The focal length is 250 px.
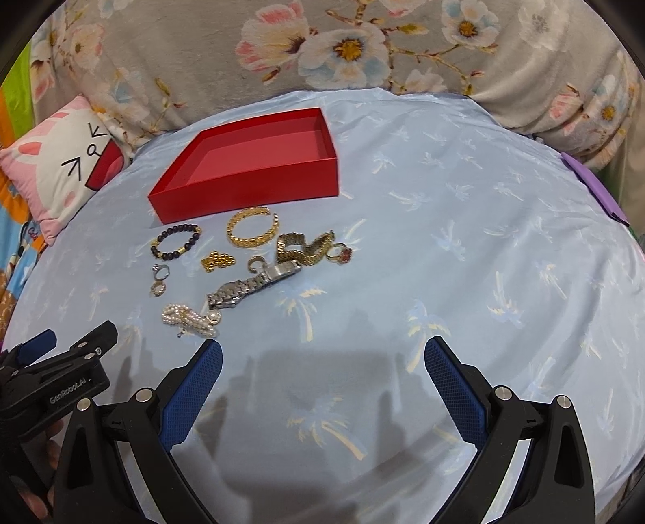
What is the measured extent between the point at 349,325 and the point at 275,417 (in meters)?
0.085

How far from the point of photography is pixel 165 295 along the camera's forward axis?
21.3 centimetres

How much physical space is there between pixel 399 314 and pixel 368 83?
60.7cm

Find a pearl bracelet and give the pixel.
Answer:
[190,318]

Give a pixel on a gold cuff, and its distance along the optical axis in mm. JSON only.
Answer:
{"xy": [253, 226], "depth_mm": 268}

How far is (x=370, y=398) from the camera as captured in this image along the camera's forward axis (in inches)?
5.66

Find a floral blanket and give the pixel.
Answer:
(322,47)

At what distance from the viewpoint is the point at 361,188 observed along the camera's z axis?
30.0 cm

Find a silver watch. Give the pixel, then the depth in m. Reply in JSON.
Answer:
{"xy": [253, 285], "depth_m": 0.207}

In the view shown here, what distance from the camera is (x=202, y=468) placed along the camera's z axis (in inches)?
4.41

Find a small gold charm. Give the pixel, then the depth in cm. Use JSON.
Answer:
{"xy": [217, 260], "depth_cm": 23.5}

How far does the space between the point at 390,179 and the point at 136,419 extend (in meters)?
0.339

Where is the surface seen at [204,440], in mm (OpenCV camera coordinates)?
(-82, 122, 127)

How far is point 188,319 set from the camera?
0.591 ft

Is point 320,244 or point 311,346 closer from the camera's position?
point 311,346

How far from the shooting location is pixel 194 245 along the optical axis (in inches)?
10.08

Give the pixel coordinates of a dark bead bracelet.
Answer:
(176,241)

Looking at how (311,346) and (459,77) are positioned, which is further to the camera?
(459,77)

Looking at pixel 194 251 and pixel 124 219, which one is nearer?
pixel 194 251

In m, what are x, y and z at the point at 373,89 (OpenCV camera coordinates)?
(0.129, -0.443, 0.526)

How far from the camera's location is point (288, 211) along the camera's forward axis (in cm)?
28.0

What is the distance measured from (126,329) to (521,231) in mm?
450

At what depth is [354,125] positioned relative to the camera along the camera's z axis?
42.8 centimetres
